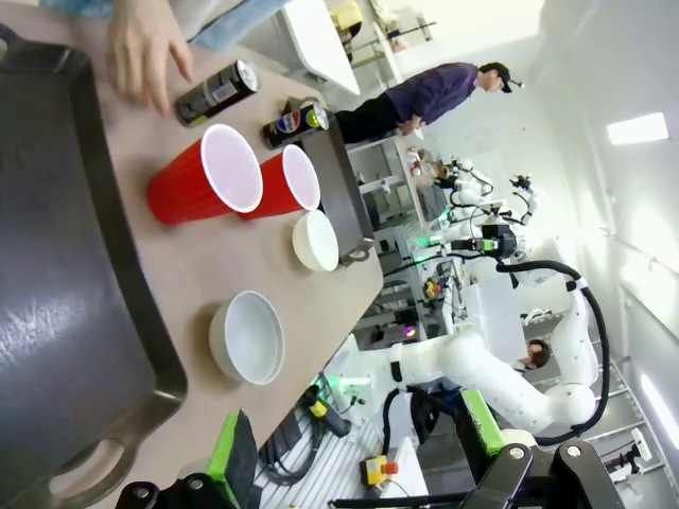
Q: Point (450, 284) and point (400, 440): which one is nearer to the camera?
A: It's point (400, 440).
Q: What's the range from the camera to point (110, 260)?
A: Its depth is about 32 centimeters.
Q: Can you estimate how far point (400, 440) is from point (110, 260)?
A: approx 128 centimeters
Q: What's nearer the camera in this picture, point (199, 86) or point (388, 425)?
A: It looks like point (199, 86) is nearer.
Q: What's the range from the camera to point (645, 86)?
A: 204 centimeters, roughly.
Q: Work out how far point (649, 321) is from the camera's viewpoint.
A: It's about 297 centimeters away.
